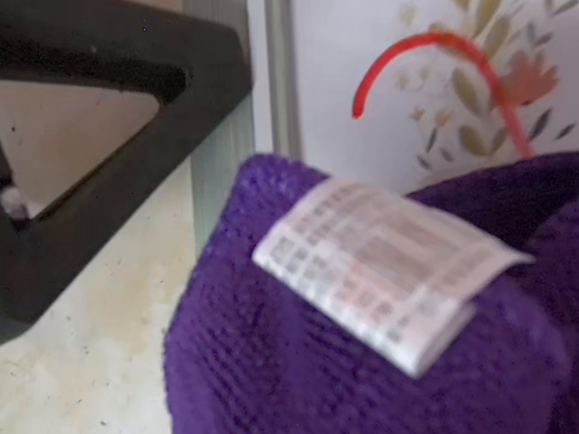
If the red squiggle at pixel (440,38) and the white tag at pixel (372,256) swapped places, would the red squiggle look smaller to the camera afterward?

No

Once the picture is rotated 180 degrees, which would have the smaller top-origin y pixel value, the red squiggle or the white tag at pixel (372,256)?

The white tag

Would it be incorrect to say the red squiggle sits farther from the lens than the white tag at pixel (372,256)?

No

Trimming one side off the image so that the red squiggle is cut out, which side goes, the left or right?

Right

